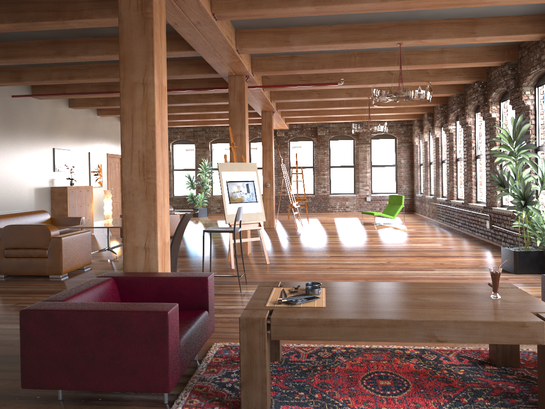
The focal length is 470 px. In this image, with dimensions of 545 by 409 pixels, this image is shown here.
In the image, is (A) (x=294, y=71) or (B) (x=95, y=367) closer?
(B) (x=95, y=367)

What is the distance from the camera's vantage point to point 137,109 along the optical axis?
12.1 ft

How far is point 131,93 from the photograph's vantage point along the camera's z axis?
371cm

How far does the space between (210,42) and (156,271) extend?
3495 mm

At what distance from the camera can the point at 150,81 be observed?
3.69 metres

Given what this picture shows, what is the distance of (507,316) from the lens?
250 centimetres

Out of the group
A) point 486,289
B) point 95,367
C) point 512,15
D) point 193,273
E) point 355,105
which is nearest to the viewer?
point 95,367

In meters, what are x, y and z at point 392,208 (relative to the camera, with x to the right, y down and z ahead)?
(3.32, 0.71, 13.06)

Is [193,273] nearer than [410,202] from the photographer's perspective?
Yes

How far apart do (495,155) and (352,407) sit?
4.55 m

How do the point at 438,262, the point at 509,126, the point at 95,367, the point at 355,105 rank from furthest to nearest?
the point at 355,105 > the point at 509,126 > the point at 438,262 > the point at 95,367

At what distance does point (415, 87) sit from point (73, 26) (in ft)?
14.0

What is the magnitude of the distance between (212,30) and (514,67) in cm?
503

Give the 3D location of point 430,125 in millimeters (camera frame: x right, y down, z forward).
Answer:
(4504, -1619, 13455)

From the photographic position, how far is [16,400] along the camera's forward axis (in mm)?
2823

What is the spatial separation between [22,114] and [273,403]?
910cm

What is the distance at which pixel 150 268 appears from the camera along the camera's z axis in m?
3.70

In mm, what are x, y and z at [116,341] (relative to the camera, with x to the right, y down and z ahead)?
(-849, 866, 2570)

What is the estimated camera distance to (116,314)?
101 inches

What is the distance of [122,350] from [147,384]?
230mm

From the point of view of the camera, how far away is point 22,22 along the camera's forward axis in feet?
17.6

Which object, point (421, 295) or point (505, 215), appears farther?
point (505, 215)

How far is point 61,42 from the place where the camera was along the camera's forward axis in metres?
6.85
